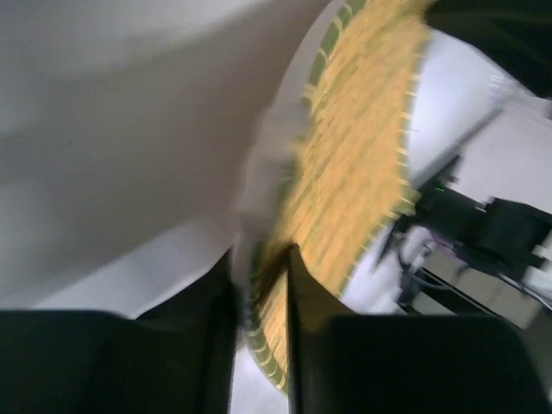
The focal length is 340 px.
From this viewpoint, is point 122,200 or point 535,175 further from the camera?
point 535,175

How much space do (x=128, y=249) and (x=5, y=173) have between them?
51 mm

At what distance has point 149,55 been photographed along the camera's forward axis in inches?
3.84

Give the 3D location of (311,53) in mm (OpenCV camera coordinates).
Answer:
(12, -53, 114)

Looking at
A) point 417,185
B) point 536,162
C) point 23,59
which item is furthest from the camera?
point 536,162

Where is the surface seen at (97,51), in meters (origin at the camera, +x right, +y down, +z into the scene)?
(-0.046, -0.041, 0.087)

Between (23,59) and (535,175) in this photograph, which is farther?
(535,175)

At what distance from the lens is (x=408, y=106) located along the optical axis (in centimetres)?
23.5

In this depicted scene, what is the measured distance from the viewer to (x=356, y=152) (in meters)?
0.20

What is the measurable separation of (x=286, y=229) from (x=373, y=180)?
130mm

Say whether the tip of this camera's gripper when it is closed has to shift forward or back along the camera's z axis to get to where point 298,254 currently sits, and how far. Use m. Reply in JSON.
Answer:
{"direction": "back", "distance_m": 0.023}

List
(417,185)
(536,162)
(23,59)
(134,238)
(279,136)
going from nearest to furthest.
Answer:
(23,59)
(279,136)
(134,238)
(417,185)
(536,162)

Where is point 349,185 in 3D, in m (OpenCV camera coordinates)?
(0.045, -0.015, 0.206)

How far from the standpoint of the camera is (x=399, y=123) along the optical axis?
23.5 centimetres

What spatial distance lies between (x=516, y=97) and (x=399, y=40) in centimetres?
52.7

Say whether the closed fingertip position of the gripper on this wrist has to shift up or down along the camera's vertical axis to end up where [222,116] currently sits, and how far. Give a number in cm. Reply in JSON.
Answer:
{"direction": "up", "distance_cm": 5.3}

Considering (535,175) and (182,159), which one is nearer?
(182,159)

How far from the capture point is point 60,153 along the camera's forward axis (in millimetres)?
93

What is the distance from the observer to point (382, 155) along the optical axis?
234mm

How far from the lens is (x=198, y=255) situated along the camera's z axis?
164 mm

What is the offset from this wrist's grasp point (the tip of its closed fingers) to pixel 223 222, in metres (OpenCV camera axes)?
(-0.019, -0.010, 0.015)

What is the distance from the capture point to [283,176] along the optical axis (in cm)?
10.6

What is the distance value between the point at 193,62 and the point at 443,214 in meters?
0.40

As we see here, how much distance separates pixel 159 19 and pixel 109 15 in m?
0.01

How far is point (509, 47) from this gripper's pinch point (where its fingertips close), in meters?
0.16

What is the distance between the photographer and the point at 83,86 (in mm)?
89
